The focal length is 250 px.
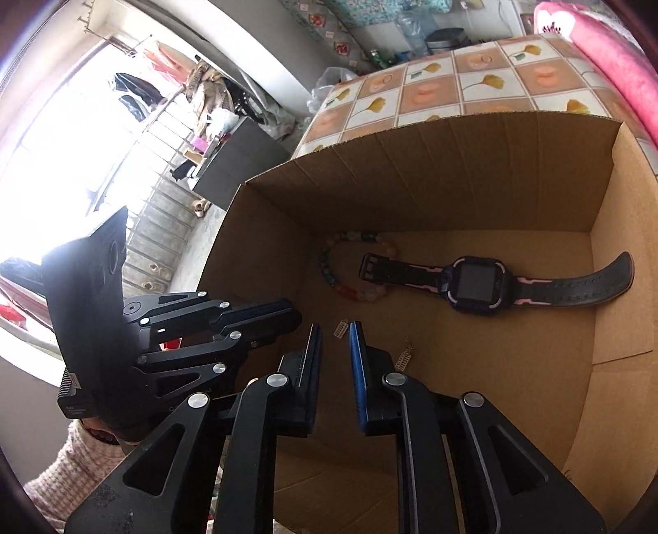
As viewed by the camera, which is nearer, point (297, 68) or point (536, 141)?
point (536, 141)

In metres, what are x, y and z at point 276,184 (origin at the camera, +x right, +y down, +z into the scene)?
(-0.055, -0.079, 0.219)

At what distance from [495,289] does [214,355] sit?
181 millimetres

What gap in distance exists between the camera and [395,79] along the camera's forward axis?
1.165 ft

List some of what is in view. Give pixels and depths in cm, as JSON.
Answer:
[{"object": "purple-faced black-strapped watch", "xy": [473, 286], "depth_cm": 15.8}]

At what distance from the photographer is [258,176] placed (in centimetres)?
21.5

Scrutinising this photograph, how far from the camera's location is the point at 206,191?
1283 millimetres

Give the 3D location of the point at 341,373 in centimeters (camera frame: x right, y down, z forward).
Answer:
(0.5, 9.1, 20.9)

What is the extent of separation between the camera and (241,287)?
22.5 cm

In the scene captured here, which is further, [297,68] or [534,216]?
[297,68]

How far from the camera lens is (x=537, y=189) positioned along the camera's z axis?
12.4cm

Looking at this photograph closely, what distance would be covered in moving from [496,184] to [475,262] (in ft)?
0.19

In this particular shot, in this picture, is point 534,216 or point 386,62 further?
point 386,62

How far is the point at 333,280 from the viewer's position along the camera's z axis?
0.25m

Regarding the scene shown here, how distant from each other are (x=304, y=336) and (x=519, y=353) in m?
0.20

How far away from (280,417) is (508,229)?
0.663ft

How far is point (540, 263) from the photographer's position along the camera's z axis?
14.2 cm

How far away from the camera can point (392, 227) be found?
0.754 feet
